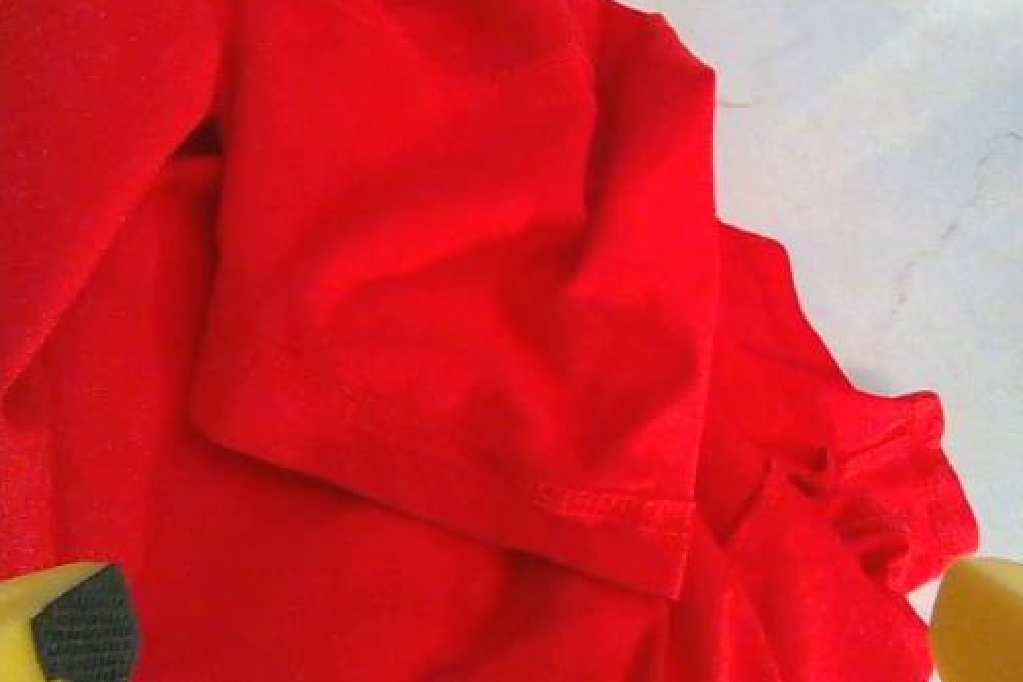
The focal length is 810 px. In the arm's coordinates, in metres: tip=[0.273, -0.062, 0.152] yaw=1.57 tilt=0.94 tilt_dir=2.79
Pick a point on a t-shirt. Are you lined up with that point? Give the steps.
T-shirt: pixel (435, 284)
Where the gripper would land if lowered straight down: (343, 626)
Gap right in the image ≈ 0.009 m
Gap up in the image ≈ 0.072 m
Image right, in the arm's axes = (cos(yaw), sin(yaw)) = (cos(1.57), sin(1.57)) = (0.001, 1.000)
Image up, in the arm's axes = (-sin(yaw), cos(yaw)) = (-1.000, 0.001)
Move = gap right × image right + gap up × image up = 0.009 × (0.001, 1.000) + 0.072 × (-1.000, 0.001) = (-0.072, 0.009) m
Goal = tip + move = (0.273, -0.062) + (-0.072, 0.009) = (0.201, -0.053) m
Distance to move = √((-0.072)² + 0.009²) = 0.073 m
Lined up (within 0.02 m)? 0.073 ≥ 0.02, so no
